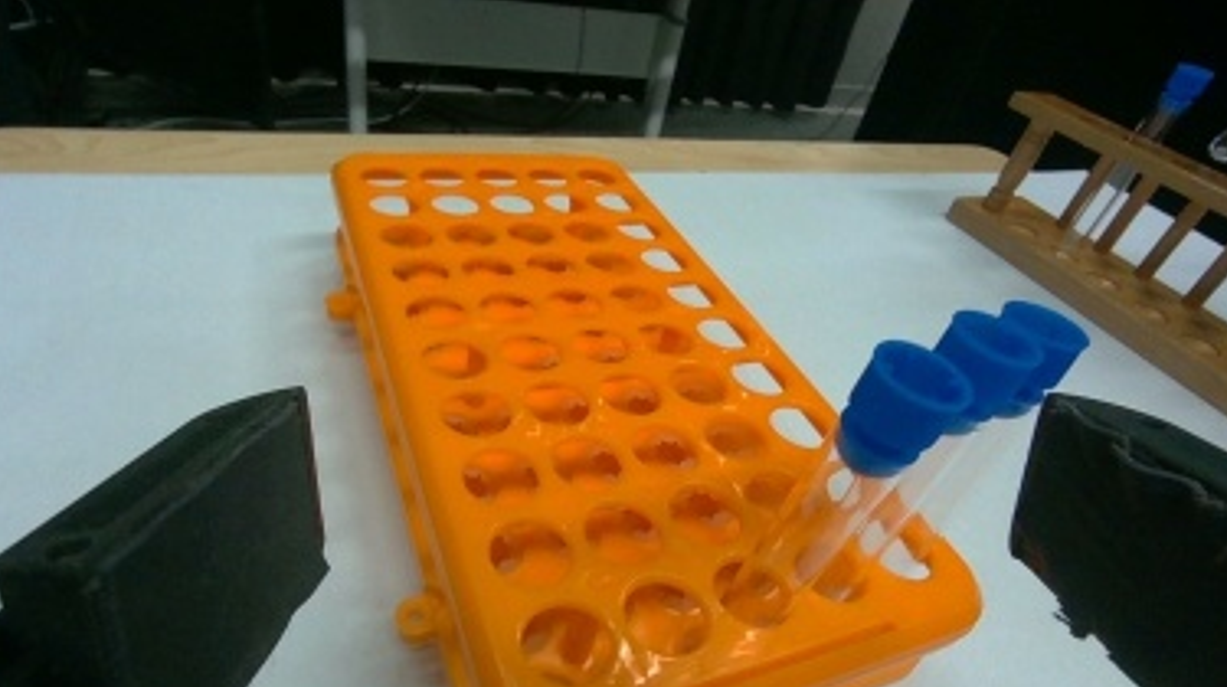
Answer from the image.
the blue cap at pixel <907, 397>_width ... 1.5 cm
